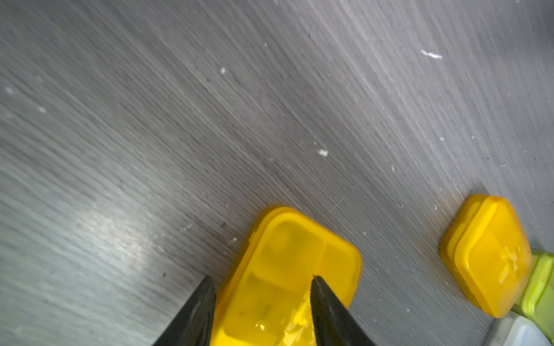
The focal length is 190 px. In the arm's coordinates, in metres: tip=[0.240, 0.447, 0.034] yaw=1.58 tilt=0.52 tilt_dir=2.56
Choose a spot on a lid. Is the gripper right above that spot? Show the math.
Lid: at (493, 257)
Where the gripper would land: (262, 267)
Offset right in the picture ≈ 0.186 m
Offset up in the picture ≈ -0.013 m, ignoring height (the point only appears above the landing spot because of the viewpoint)
Picture right, in the arm's axes = (cos(yaw), sin(yaw)) = (cos(1.58), sin(1.58)) = (-0.009, 1.000)
Picture up, in the arm's axes = (-sin(yaw), cos(yaw)) = (-1.000, -0.009)
Move = offset right · picture right + offset up · picture up = 0.186 · (-0.009, 1.000) + (-0.013) · (-1.000, -0.009) = (0.011, 0.186) m
Goal = tip + move = (0.240, 0.447) + (0.011, 0.186) = (0.251, 0.633) m
Distance to move = √(0.011² + 0.186²) = 0.186 m
Lined up (within 0.02 m)? 0.186 ≥ 0.02, so no
